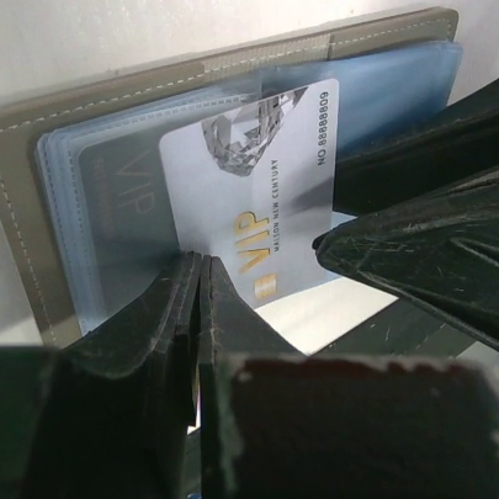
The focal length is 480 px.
fingertips → the silvery credit card near [249, 169] (centimeters) ... 3
